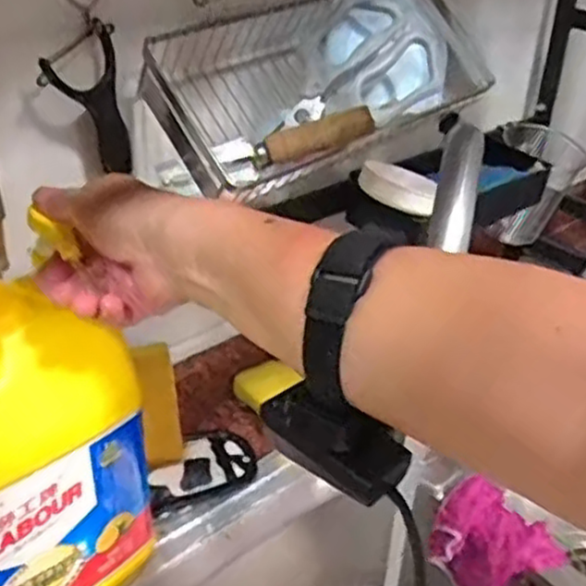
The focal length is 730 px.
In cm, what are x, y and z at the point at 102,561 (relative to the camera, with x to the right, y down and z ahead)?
(-13.4, 18.9, 51.9)

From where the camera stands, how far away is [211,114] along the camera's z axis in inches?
22.64

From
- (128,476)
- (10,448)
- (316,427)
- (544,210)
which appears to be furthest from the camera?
(544,210)

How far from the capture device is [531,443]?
0.247 metres

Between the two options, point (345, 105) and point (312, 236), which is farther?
point (345, 105)

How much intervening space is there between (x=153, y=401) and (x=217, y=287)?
328mm

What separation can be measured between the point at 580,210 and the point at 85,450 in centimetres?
74.3

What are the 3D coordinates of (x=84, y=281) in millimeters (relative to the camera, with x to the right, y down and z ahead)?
(-116, -6, 410)

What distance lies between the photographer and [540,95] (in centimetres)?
88.3

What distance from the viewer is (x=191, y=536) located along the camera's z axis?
0.623 meters

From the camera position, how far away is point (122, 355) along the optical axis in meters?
0.471

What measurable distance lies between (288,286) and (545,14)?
0.656m

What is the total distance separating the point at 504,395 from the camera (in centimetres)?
24.7

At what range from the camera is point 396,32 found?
588mm

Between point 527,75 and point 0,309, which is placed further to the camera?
point 527,75

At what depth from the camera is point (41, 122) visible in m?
0.519

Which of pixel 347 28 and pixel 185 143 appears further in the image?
pixel 347 28

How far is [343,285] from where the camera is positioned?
0.975 feet

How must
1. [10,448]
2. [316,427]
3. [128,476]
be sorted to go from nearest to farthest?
[316,427] < [10,448] < [128,476]

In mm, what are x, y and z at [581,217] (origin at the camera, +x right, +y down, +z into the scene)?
(386, -101, 976)

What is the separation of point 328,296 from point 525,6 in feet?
2.203

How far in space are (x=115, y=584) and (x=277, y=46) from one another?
446 millimetres
